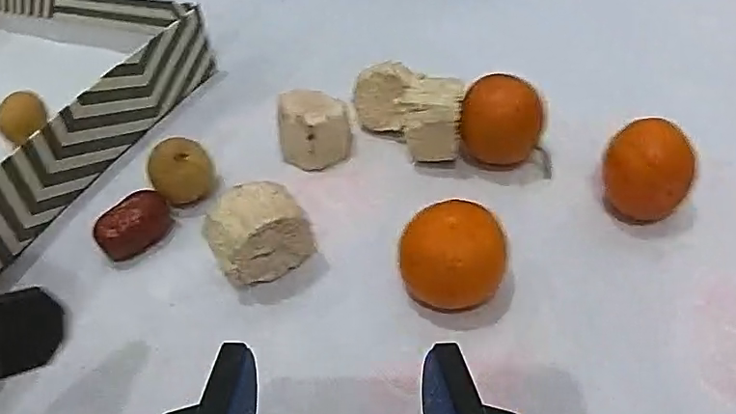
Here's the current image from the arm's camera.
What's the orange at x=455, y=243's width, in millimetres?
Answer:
30mm.
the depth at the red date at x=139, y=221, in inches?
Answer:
7.8in.
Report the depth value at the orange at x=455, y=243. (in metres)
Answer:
0.159m.
